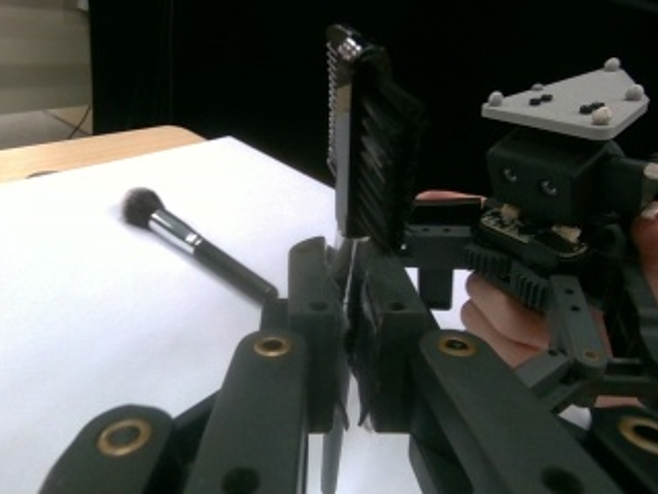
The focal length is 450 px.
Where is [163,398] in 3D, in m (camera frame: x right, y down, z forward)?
(-0.093, 0.085, 0.244)

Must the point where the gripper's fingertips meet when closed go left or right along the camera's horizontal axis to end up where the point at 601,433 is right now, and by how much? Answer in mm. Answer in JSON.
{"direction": "right", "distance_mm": 33}

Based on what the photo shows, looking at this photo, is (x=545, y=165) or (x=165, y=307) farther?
(x=165, y=307)

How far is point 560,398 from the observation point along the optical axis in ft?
0.464

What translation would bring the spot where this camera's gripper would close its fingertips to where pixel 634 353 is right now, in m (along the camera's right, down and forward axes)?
(0.102, 0.029, 0.045)

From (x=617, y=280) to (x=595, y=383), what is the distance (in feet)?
0.185

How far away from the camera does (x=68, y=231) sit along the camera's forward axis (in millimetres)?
338

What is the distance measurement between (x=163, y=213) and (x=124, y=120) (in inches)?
45.31

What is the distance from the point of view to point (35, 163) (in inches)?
17.42

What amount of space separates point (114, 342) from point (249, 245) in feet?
0.526

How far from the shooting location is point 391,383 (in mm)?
80

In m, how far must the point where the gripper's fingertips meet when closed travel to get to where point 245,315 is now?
0.222

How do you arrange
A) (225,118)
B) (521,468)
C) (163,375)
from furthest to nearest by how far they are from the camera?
1. (225,118)
2. (163,375)
3. (521,468)

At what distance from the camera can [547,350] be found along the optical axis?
0.151 meters

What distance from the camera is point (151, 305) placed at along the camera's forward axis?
11.81 inches

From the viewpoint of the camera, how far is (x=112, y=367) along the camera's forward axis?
249 millimetres

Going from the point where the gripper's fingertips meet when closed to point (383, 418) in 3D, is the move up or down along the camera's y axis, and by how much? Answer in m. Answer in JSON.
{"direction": "down", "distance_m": 0.024}

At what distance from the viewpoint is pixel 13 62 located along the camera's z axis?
134.2 centimetres

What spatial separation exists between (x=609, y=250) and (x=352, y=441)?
16.7 centimetres

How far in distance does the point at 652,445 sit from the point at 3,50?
1744 mm

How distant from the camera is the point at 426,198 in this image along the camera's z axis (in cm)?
24.4

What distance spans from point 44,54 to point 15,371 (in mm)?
1589

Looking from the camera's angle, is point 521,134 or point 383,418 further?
point 521,134

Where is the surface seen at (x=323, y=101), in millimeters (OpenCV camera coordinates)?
(-14, -346, 1066)

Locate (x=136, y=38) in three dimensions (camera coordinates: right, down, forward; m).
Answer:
(-0.541, -0.586, 1.211)

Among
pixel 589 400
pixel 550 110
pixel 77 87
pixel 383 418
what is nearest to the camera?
pixel 383 418

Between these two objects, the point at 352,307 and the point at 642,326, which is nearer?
the point at 352,307
